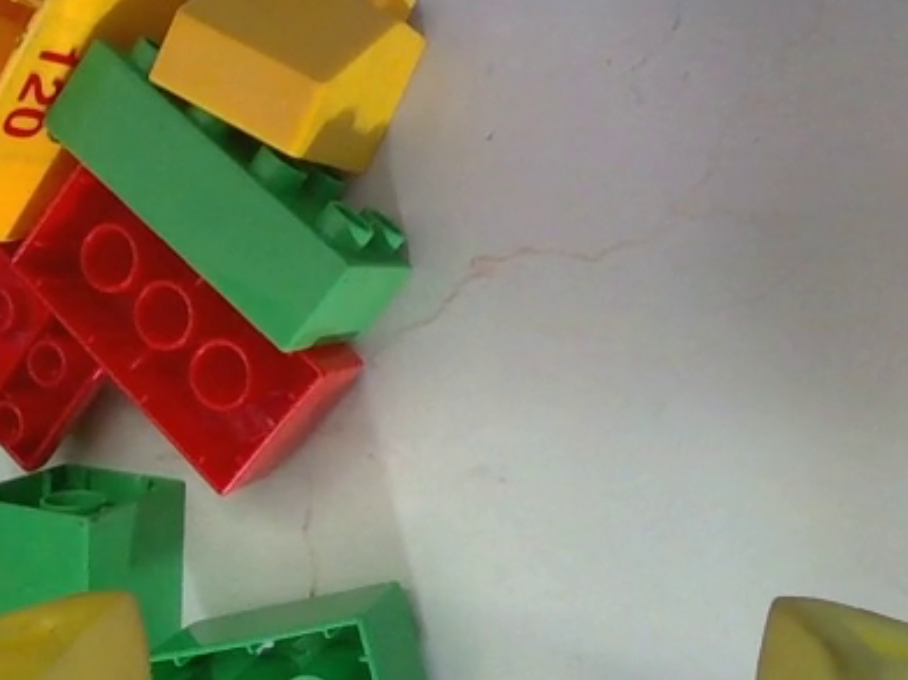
**Which appears later when sweeping across the photo from left to right, the yellow brick at (293,59) or the green cube at (61,532)?**
the yellow brick

**If the frame were rotated by one half-turn, where would the yellow brick at (293,59) sit relative to the green cube at (61,532), right or left?**
left

